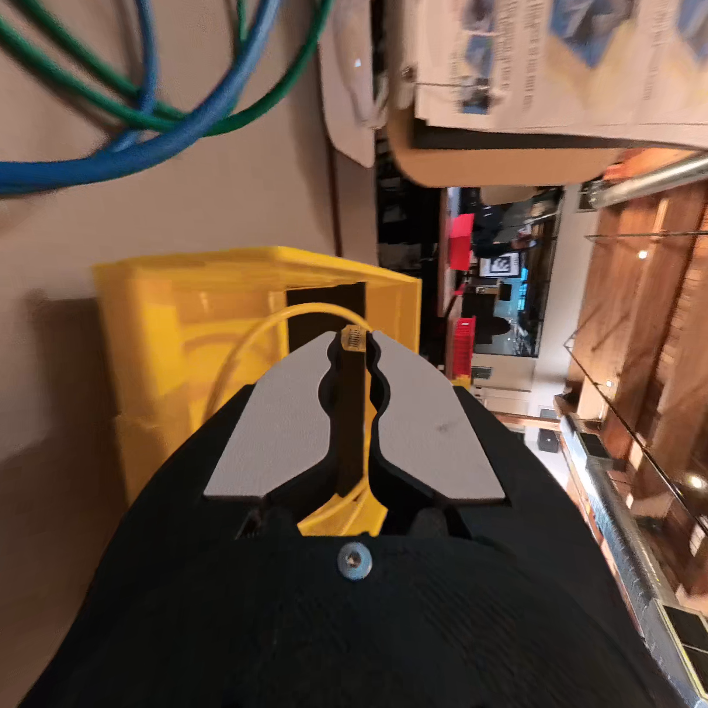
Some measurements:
### What's the camera's distance to the point at (4, 646) in cm?
11.7 centimeters.

### What's the camera's distance to the point at (670, 400) in cm?
351.8 centimeters.

### What's the camera's distance to the table near (237, 199) in cm?
21.4 centimeters.

### What's the camera's distance to the point at (155, 311) in cm?
11.3 centimeters.

